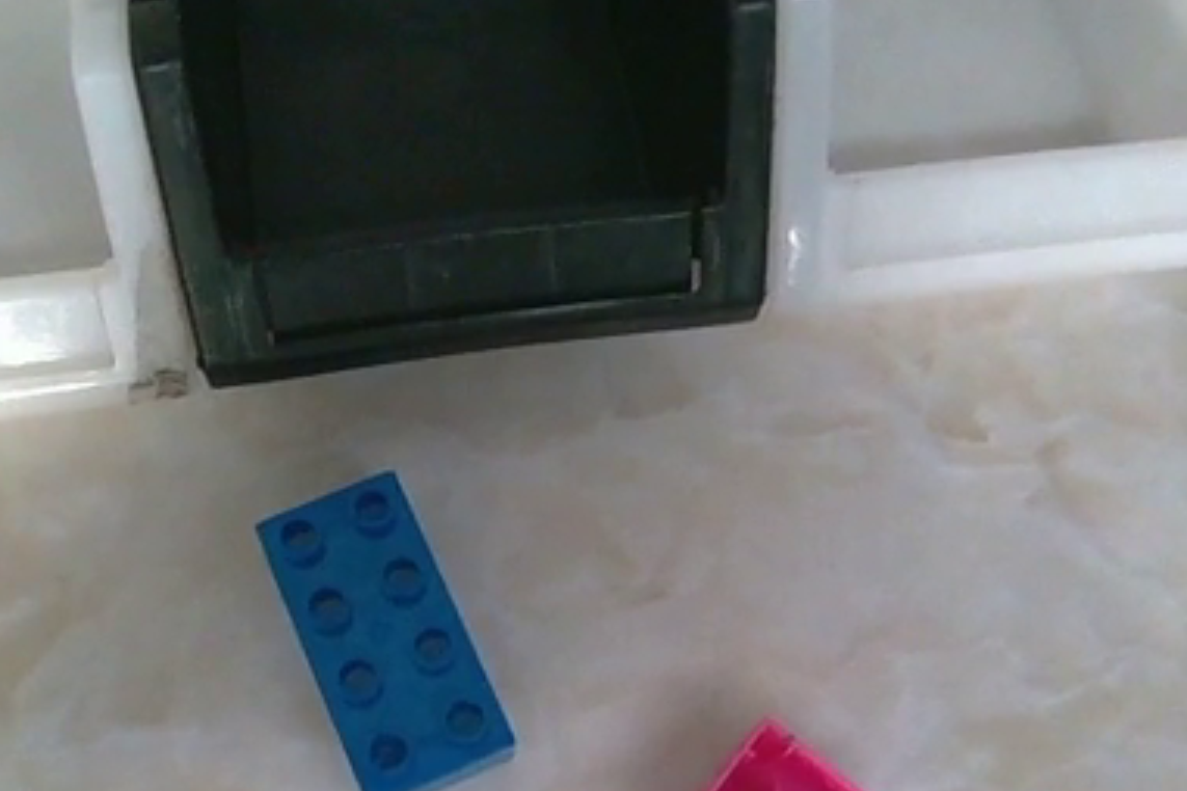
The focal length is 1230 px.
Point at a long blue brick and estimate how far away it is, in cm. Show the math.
Pixel: (384, 639)
Edges: (325, 497), (446, 784)
Size in the image = √((446 − 325)² + (784 − 497)²) = 311 px
Actual size ≈ 6.5 cm
Depth = focal length × actual size ÷ size in the image = 1230 × 6.5 ÷ 311 = 25.7 cm
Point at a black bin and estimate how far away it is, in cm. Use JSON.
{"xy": [431, 275], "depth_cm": 25.4}
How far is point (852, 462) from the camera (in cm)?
28.4
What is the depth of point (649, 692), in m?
0.264
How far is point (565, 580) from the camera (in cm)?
27.2
